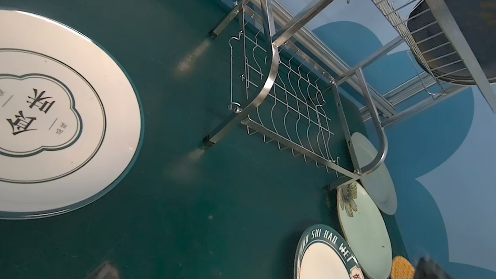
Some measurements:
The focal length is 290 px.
what sideways move puts the gripper in line with the cream plate at [3, 117]?
[A] left 9.1 inches [B] right 9.1 inches
A

Going 3.4 inches along the direction the fingers point: short of the cream plate at [3, 117] still?
[A] No [B] Yes
B

